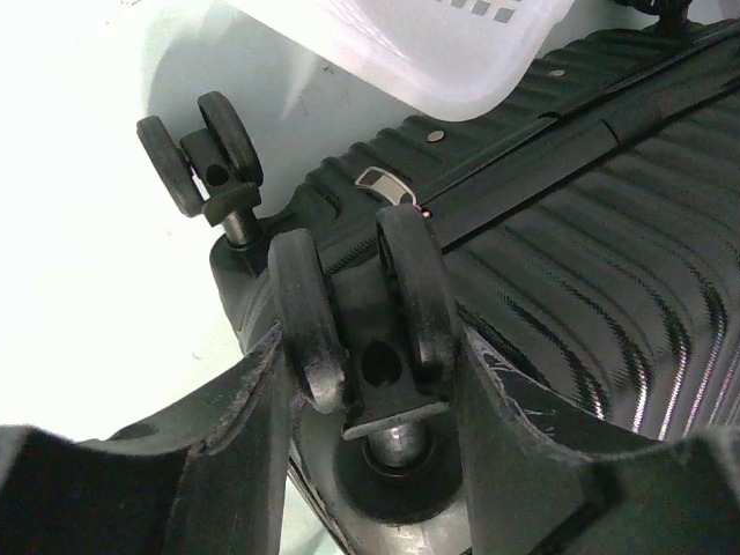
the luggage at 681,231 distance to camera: 20.2 cm
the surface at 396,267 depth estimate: 13.5 cm
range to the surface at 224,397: 8.9 cm
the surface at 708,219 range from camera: 20.4 cm
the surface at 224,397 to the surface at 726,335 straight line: 20.3 cm
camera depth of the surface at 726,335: 19.5 cm
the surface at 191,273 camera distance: 32.1 cm
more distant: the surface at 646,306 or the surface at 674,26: The surface at 674,26
